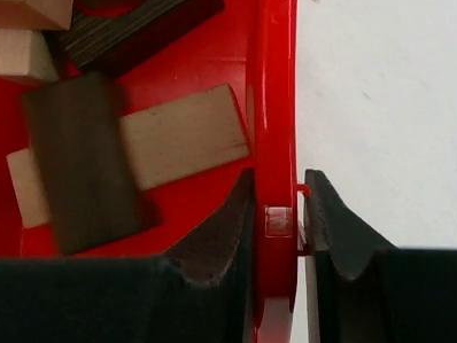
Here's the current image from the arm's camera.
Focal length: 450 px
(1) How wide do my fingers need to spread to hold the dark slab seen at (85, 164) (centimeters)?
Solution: 3.4 centimeters
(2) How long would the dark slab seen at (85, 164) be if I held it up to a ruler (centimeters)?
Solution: 6.8 centimeters
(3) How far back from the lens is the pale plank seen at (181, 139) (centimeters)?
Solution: 20.3 centimeters
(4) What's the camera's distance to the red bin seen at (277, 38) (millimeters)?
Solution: 113 millimeters
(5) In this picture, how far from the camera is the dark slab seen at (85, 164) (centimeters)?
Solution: 18.4 centimeters
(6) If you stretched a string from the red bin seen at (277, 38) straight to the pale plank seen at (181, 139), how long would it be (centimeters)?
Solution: 10.4 centimeters
